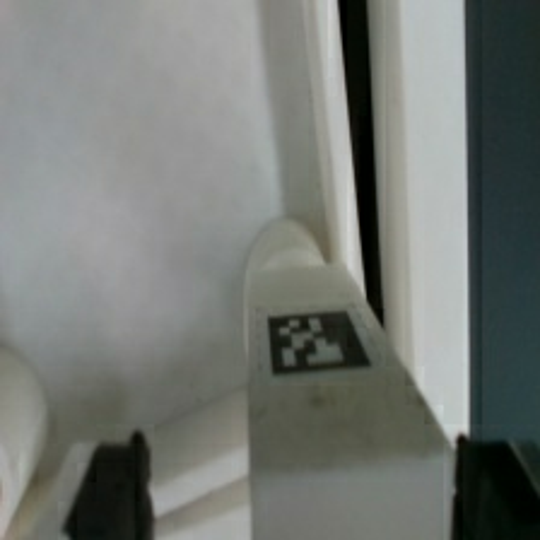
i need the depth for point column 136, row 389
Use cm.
The camera is separated from point column 136, row 389 by 15.8cm.
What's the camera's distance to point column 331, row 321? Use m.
Looking through the camera, point column 331, row 321 is about 0.101m away.
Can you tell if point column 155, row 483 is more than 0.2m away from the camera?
No
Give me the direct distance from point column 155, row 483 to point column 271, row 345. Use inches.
The straight-line distance between point column 155, row 483 and point column 271, row 345 is 2.8in.
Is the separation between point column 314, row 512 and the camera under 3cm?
No
